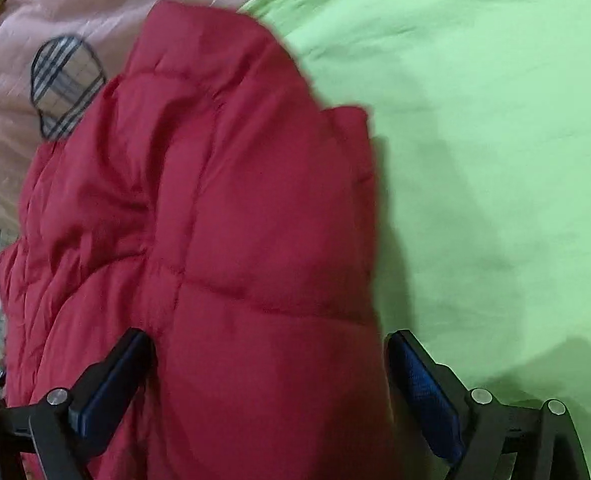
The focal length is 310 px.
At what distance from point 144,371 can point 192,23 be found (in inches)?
6.16

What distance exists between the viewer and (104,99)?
13.6cm

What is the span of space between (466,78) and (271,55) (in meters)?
0.097

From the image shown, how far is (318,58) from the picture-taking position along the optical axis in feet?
0.628

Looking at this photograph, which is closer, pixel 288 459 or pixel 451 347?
pixel 288 459

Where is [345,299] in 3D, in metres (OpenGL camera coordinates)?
(0.015, -0.018, -0.092)

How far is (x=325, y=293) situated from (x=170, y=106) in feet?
0.326

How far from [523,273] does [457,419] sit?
0.059 meters

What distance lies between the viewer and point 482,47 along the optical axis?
0.397 ft

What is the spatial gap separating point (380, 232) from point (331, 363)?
6.8 cm

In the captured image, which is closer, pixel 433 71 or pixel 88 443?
pixel 88 443

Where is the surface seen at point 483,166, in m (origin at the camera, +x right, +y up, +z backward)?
(0.079, 0.030, -0.110)

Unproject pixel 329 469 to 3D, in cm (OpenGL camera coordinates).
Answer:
(1.1, -6.5, -7.0)

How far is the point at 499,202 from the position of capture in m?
0.102

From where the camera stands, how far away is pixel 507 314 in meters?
0.088

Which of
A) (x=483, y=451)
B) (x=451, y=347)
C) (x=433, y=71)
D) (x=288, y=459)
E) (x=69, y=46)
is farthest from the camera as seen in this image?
(x=69, y=46)

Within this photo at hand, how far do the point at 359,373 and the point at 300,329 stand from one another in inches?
0.88

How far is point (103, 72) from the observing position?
26.7cm

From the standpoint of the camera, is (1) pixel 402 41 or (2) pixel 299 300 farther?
(1) pixel 402 41

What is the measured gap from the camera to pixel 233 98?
112mm

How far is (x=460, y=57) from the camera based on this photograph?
128 mm

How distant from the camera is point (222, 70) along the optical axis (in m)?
0.115

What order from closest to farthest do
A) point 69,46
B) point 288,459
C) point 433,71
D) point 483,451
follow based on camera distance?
point 483,451, point 288,459, point 433,71, point 69,46
